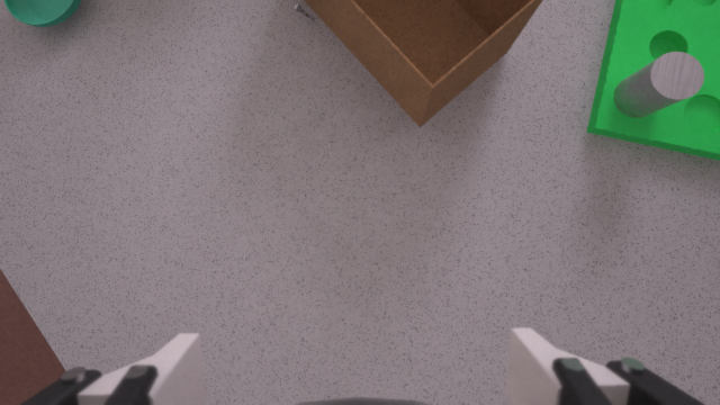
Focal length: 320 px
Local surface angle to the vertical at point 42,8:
90 deg
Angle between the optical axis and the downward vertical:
7 deg
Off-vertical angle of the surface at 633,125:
90 deg
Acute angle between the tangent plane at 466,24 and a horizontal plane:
1 deg
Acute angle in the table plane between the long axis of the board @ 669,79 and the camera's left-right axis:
76 deg
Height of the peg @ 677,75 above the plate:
3.9 cm
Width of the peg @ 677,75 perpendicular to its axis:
3.6 cm
